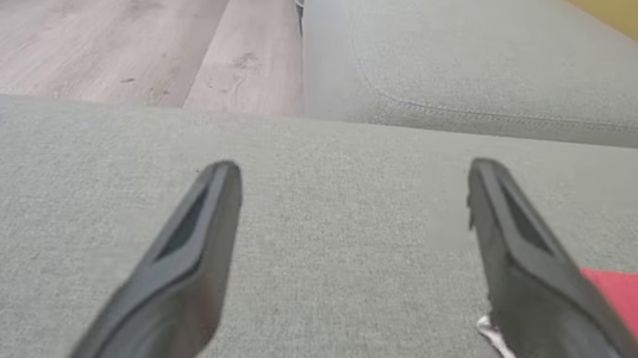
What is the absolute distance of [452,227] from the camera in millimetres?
332

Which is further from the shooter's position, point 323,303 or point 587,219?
point 587,219

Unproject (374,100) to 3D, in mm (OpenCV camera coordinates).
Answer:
(63, -90, 656)

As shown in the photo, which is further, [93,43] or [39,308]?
[93,43]

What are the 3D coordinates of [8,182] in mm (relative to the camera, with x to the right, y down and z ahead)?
(-174, 2, 335)

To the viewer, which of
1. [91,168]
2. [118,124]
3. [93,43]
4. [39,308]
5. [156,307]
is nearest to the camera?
[156,307]

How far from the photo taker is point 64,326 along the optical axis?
0.247 m

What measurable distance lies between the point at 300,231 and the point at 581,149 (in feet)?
0.928

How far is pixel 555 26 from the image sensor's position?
2.889ft

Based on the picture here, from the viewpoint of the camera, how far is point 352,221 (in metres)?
0.329

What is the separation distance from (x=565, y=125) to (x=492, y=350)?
0.456 m

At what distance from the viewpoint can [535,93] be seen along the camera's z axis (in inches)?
26.10

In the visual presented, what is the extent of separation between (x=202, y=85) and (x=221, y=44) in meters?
0.328

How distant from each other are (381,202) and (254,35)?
5.107 feet

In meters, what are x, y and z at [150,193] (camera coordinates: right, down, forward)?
(-0.095, 0.008, 0.334)

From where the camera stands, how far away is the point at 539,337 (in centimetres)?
7.7

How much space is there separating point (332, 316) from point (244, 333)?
40 mm

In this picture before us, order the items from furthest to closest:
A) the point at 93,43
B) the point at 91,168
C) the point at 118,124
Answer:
1. the point at 93,43
2. the point at 118,124
3. the point at 91,168

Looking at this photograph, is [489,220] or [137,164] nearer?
[489,220]

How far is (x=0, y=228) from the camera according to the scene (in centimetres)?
29.6

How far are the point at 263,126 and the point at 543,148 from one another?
22.9 centimetres

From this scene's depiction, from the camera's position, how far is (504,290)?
0.273 feet

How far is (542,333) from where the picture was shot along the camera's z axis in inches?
3.01
